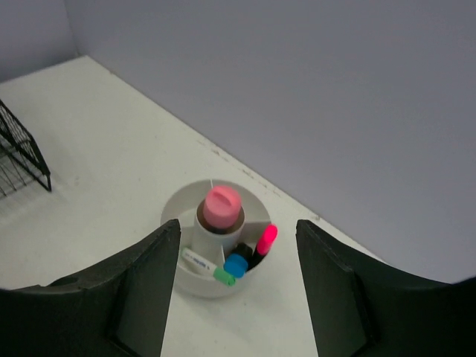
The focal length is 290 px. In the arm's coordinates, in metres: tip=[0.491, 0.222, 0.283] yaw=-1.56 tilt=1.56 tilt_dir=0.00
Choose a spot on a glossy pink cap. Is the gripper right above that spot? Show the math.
Glossy pink cap: at (222, 207)
Going straight down, the gripper lands at: (192, 348)
Gap right in the picture ≈ 0.010 m
Gap up in the picture ≈ 0.110 m
Picture right, in the arm's axes = (cos(yaw), sin(yaw)) = (cos(-1.56), sin(-1.56)) = (0.011, -1.000)
Picture up, in the arm's axes = (-sin(yaw), cos(yaw)) = (1.000, 0.011)
Move = gap right * picture right + gap up * picture up = 0.010 * (0.011, -1.000) + 0.110 * (1.000, 0.011) = (0.110, -0.009) m
Goal = tip + move = (0.491, 0.222) + (0.110, -0.009) = (0.601, 0.213) m
Distance to move = sqrt(0.110^2 + (-0.009)^2) = 0.110 m
Lined up (within 0.02 m)? 0.110 >= 0.02, so no
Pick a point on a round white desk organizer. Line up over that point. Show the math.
Round white desk organizer: at (181, 206)
Going straight down, the gripper lands at: (192, 348)
Gap right in the picture ≈ -0.037 m
Gap up in the picture ≈ 0.158 m
Picture right, in the arm's axes = (cos(yaw), sin(yaw)) = (cos(-1.56), sin(-1.56)) = (0.011, -1.000)
Picture up, in the arm's axes = (-sin(yaw), cos(yaw)) = (1.000, 0.011)
Move = gap right * picture right + gap up * picture up = -0.037 * (0.011, -1.000) + 0.158 * (1.000, 0.011) = (0.158, 0.039) m
Goal = tip + move = (0.491, 0.222) + (0.158, 0.039) = (0.649, 0.261) m
Distance to move = sqrt(0.158^2 + 0.039^2) = 0.163 m
Already lined up (within 0.02 m)? 0.163 >= 0.02, so no
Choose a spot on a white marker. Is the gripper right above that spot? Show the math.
White marker: at (204, 265)
Going straight down, the gripper lands at: (192, 348)
Gap right in the picture ≈ 0.001 m
Gap up in the picture ≈ 0.074 m
Picture right, in the arm's axes = (cos(yaw), sin(yaw)) = (cos(-1.56), sin(-1.56)) = (0.011, -1.000)
Picture up, in the arm's axes = (-sin(yaw), cos(yaw)) = (1.000, 0.011)
Move = gap right * picture right + gap up * picture up = 0.001 * (0.011, -1.000) + 0.074 * (1.000, 0.011) = (0.074, 0.000) m
Goal = tip + move = (0.491, 0.222) + (0.074, 0.000) = (0.565, 0.222) m
Distance to move = sqrt(0.074^2 + 0.000^2) = 0.074 m
Lined up (within 0.02 m)? 0.074 >= 0.02, so no
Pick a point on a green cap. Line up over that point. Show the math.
Green cap: at (224, 277)
Going straight down, the gripper lands at: (192, 348)
Gap right in the picture ≈ 0.021 m
Gap up in the picture ≈ 0.050 m
Picture right, in the arm's axes = (cos(yaw), sin(yaw)) = (cos(-1.56), sin(-1.56)) = (0.011, -1.000)
Picture up, in the arm's axes = (-sin(yaw), cos(yaw)) = (1.000, 0.011)
Move = gap right * picture right + gap up * picture up = 0.021 * (0.011, -1.000) + 0.050 * (1.000, 0.011) = (0.050, -0.020) m
Goal = tip + move = (0.491, 0.222) + (0.050, -0.020) = (0.541, 0.202) m
Distance to move = sqrt(0.050^2 + (-0.020)^2) = 0.054 m
Already lined up (within 0.02 m)? 0.054 >= 0.02, so no
